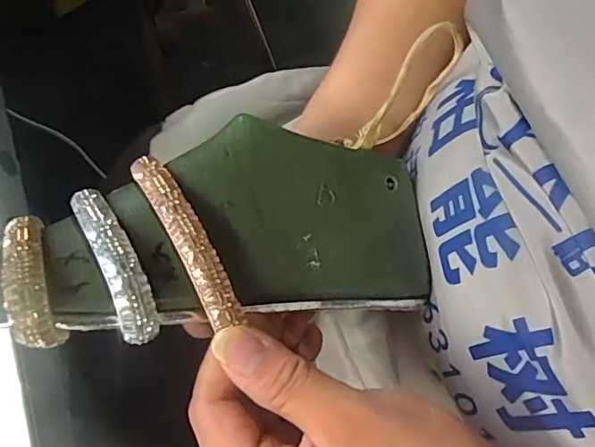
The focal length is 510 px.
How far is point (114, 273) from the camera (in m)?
0.189
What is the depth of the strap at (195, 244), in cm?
20.6
